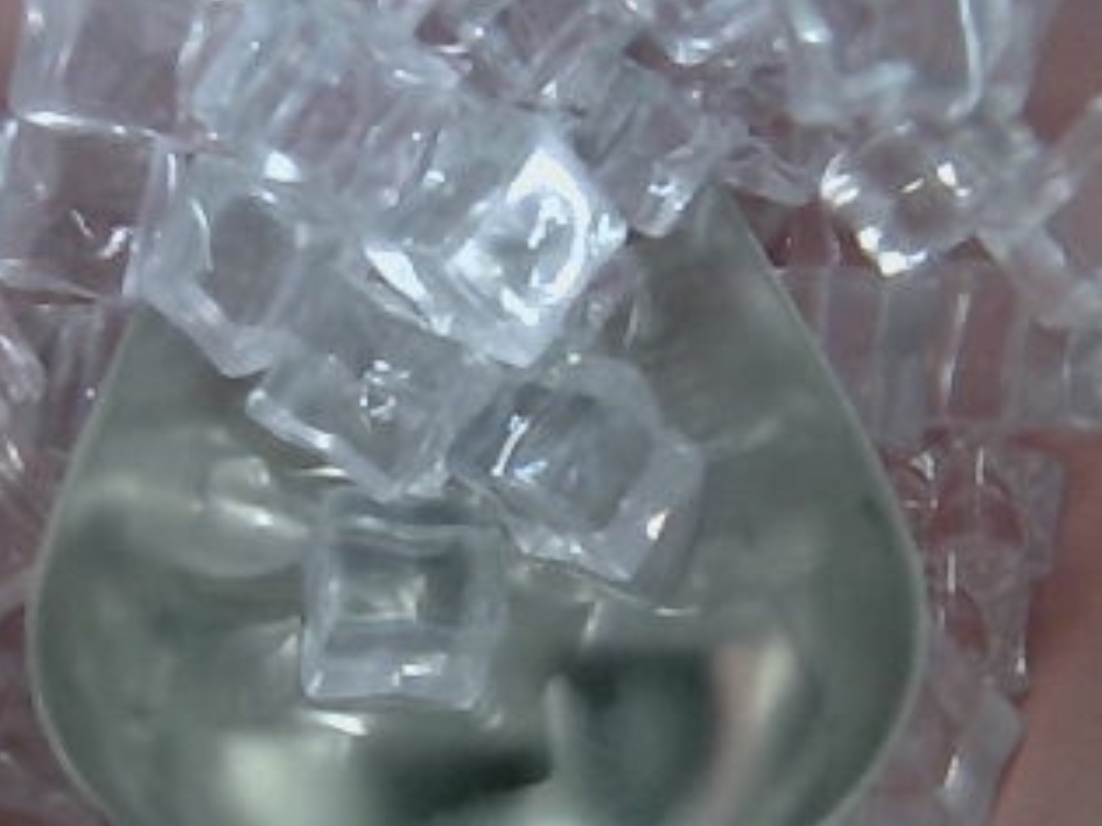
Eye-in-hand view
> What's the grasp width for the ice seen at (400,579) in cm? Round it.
2 centimeters
